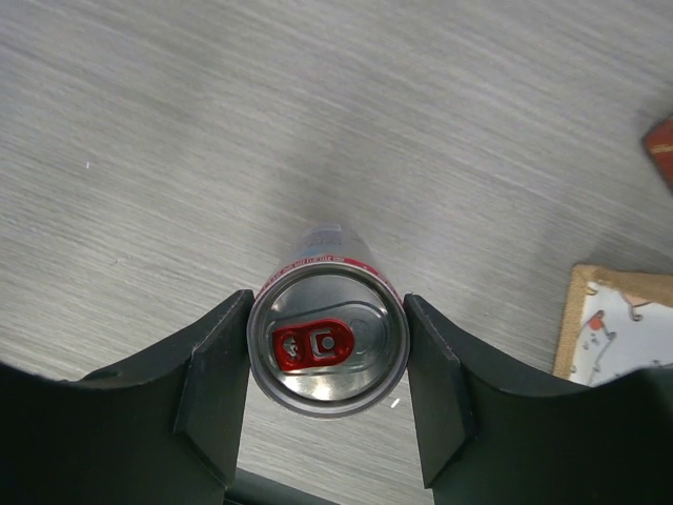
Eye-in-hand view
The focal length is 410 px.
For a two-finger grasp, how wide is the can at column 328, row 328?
0.05 m

